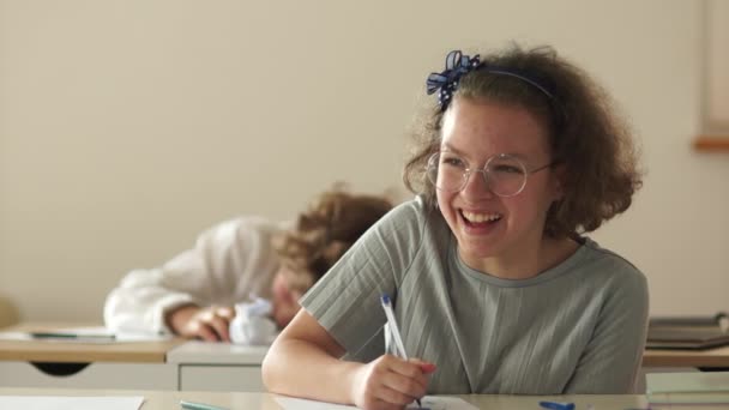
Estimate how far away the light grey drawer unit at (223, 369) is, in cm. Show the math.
Opposite edges: (166, 362), (261, 364)
Actual size across the view ≈ 15.3 cm
Apparent size = √((261 − 166)² + (364 − 362)²) = 95 px
Focal length ≈ 1600 px
Distance = focal length × actual size / apparent size = 1600 × 15.3 / 95 = 257.7 cm
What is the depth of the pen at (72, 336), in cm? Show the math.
Opposite edges: (29, 335), (116, 337)
Actual size across the view ≈ 15.1 cm
Apparent size = √((116 − 29)² + (337 − 335)²) = 87 px
Distance = focal length × actual size / apparent size = 1600 × 15.1 / 87 = 277.7 cm
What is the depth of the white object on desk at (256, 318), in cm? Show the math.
Opposite edges: (229, 327), (277, 327)
Actual size across the view ≈ 8.4 cm
Apparent size = 277 − 229 = 48 px
Distance = focal length × actual size / apparent size = 1600 × 8.4 / 48 = 280.0 cm
